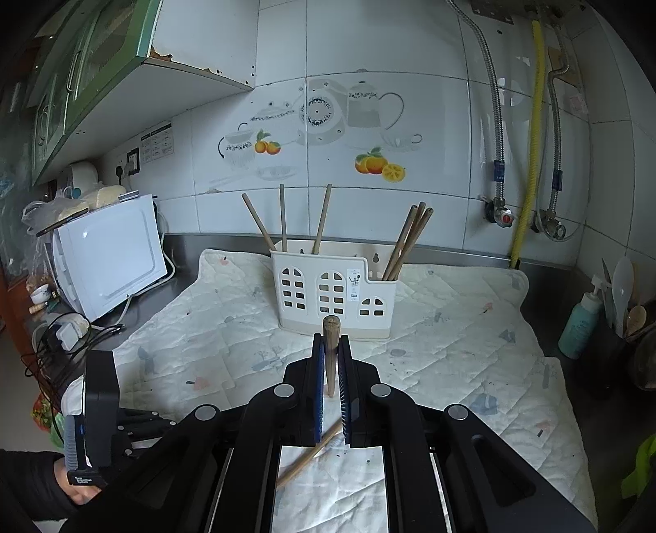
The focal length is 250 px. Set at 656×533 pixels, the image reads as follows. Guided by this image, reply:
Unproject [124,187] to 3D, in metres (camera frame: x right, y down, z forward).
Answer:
(-0.720, -0.325, 0.639)

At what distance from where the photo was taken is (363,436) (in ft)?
0.203

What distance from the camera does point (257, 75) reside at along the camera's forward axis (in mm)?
415

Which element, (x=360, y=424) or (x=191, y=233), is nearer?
(x=360, y=424)

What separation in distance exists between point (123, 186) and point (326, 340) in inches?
37.94

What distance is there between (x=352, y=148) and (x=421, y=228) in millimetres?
275

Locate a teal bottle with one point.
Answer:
(580, 328)

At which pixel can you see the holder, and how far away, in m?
[334,295], 0.373 m

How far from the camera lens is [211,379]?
1.023 feet

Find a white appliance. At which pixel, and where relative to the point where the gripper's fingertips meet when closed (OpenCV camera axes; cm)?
(111, 254), offset (-52.1, -9.5, 31.1)

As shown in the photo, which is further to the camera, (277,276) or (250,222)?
(250,222)

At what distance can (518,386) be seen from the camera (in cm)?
26.0

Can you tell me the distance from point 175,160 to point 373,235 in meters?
0.577

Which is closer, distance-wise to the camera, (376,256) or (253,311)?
(376,256)

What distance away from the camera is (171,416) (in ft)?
0.798

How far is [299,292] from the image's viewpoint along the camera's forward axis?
0.388 metres

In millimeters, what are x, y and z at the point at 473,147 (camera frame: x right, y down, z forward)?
(280, -252, 376)

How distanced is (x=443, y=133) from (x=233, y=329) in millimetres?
534

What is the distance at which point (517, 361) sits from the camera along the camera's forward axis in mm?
306

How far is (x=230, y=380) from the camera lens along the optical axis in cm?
31.4
